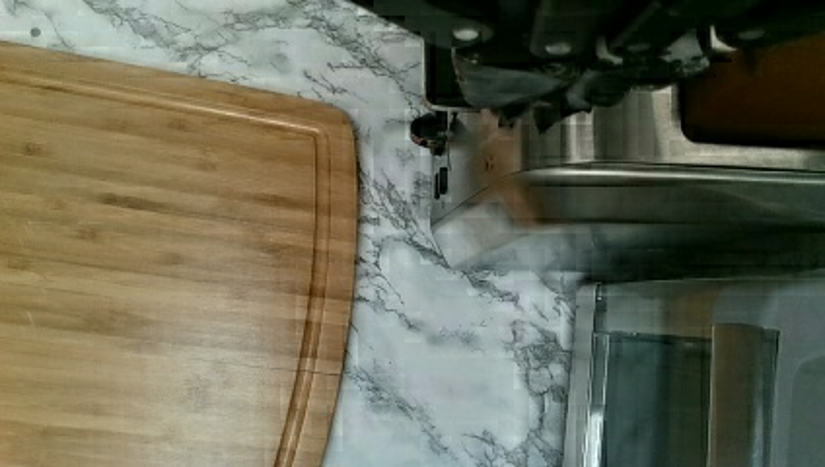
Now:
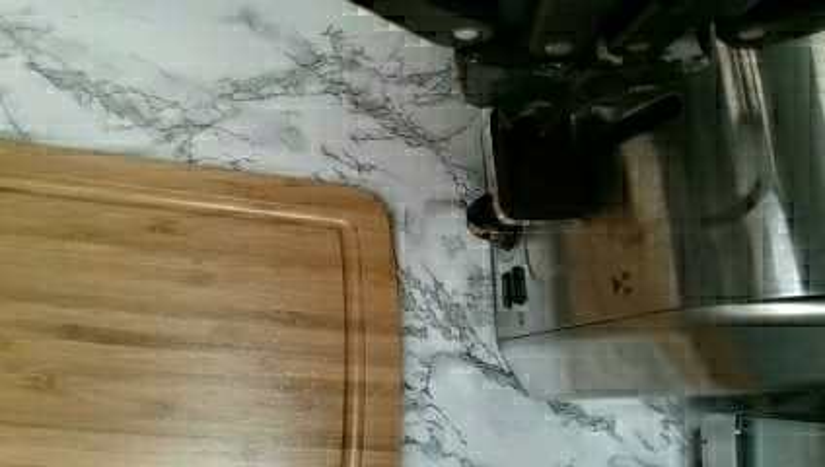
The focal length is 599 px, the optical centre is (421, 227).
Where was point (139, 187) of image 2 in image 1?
[160, 93]
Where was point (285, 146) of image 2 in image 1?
[274, 69]
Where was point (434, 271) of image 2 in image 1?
[388, 175]
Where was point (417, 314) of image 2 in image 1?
[373, 207]
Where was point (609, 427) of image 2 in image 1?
[514, 299]
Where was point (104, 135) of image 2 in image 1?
[132, 52]
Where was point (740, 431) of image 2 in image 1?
[600, 296]
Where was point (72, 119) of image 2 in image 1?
[107, 38]
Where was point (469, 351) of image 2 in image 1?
[411, 237]
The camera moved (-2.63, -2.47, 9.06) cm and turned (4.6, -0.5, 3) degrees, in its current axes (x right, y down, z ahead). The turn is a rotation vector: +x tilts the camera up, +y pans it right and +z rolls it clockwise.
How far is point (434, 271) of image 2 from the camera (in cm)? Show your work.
Same point in image 1: (388, 175)
Lens distortion: small
Without the rotation = (388, 175) rotated by (-4.6, 0.5, -3) degrees = (392, 225)
Disparity in y = 225 - 271 = -46 px
Pixels from centre = 225 - 227 = -2 px
Depth = (focal length * move down - pixels from centre * move ahead) / disparity = (599 * (-2.47) - (-2) * 9.06) / (-46) = (-1479.53 - (-18.12)) / (-46) = -1461.41 / (-46) = 31.8 cm
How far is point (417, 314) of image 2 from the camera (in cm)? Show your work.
Same point in image 1: (373, 207)
Lens distortion: small
Without the rotation = (373, 207) rotated by (-4.6, 0.5, -3) degrees = (379, 257)
Disparity in y = 257 - 314 = -57 px
Pixels from centre = 257 - 227 = 30 px
Depth = (focal length * move down - pixels from centre * move ahead) / disparity = (599 * (-2.47) - 30 * 9.06) / (-57) = (-1479.53 - 271.8) / (-57) = -1751.33 / (-57) = 30.7 cm
